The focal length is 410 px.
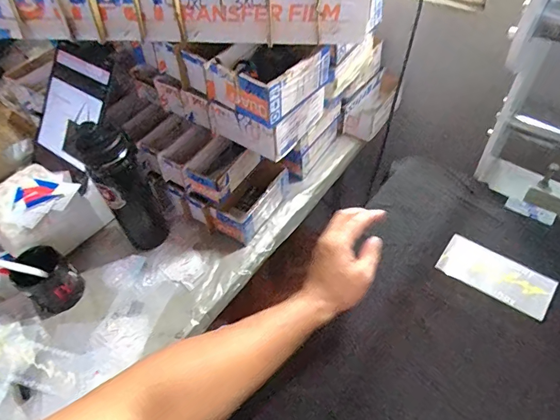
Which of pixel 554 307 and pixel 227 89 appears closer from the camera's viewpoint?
pixel 554 307

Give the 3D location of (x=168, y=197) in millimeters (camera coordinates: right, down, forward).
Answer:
(-221, -25, 808)

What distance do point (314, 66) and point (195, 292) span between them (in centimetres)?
43.1

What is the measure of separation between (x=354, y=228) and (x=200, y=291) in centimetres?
34.8

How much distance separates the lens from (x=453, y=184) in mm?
686

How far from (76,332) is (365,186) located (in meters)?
0.692

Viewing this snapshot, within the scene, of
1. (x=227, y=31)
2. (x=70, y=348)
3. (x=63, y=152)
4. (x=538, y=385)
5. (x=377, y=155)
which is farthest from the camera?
(x=377, y=155)

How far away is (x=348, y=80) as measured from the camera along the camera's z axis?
784 millimetres

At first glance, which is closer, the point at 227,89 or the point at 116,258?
the point at 227,89

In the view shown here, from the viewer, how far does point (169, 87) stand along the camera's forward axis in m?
0.748

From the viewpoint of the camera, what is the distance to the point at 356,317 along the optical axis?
518mm

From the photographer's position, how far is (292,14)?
58.3 cm

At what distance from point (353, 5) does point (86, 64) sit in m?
0.456

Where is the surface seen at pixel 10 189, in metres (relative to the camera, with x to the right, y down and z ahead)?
(-0.487, -0.037, 0.736)

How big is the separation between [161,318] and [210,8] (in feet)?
1.644

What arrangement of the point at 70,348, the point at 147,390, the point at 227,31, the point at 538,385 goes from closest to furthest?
the point at 147,390 → the point at 538,385 → the point at 227,31 → the point at 70,348

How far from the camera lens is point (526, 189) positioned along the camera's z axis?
32.24 inches

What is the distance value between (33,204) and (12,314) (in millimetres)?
195

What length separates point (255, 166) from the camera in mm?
776

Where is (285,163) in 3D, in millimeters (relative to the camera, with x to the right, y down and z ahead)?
(12, -96, 843)

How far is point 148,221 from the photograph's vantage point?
80.4 centimetres

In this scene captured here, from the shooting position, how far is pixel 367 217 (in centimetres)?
51.7

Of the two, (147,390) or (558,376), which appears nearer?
(147,390)
